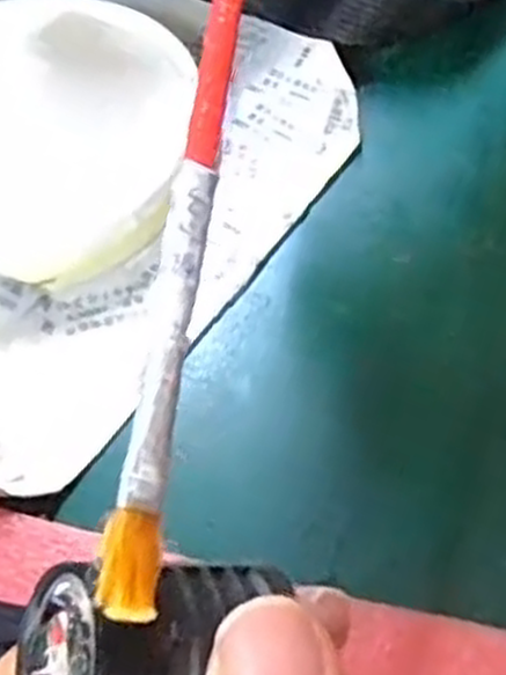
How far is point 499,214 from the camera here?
274 millimetres

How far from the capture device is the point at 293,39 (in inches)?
12.25

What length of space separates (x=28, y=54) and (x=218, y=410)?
0.496 ft

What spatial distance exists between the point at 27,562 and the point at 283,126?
0.158 m

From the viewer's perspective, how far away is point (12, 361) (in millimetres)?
257

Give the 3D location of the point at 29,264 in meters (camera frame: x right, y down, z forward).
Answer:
(-0.067, -0.023, 0.269)

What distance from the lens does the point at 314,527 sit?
22.9 cm

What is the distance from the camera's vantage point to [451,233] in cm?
27.0

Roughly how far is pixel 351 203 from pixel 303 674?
18.4 cm

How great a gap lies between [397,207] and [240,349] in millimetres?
70

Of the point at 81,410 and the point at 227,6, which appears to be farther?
the point at 81,410

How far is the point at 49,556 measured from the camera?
21.7cm

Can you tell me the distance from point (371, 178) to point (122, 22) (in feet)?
0.353

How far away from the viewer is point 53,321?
262 mm

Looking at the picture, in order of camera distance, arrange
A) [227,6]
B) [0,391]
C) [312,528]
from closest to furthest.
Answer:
[227,6]
[312,528]
[0,391]

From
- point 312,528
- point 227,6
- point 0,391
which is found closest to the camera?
point 227,6

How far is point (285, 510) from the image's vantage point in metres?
0.231

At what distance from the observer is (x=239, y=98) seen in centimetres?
30.3

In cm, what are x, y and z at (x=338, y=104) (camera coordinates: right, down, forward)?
(2.9, -8.0, 29.3)

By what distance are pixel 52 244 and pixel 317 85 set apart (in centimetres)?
10.5

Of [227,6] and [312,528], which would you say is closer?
[227,6]

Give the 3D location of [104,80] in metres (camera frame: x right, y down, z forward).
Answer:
(-0.051, -0.089, 0.299)
